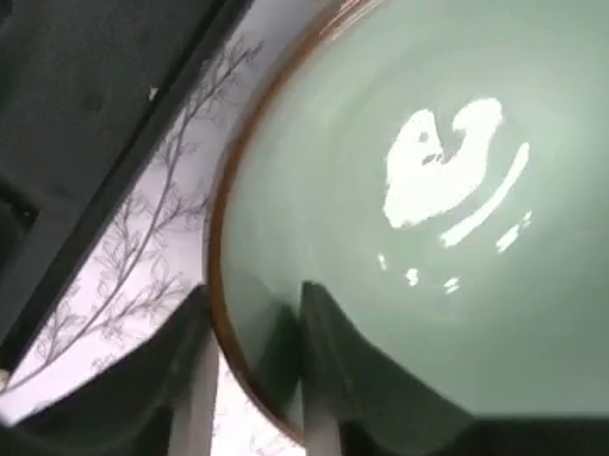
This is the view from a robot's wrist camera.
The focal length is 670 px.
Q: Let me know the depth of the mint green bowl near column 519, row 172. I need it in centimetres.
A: about 15.9cm
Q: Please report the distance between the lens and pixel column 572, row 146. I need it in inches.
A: about 6.0in
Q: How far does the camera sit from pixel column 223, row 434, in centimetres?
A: about 22.0cm
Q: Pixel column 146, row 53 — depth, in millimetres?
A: about 162mm
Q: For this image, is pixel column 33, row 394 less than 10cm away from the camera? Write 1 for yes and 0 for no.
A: 0
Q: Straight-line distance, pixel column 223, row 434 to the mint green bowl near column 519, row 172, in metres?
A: about 0.128m
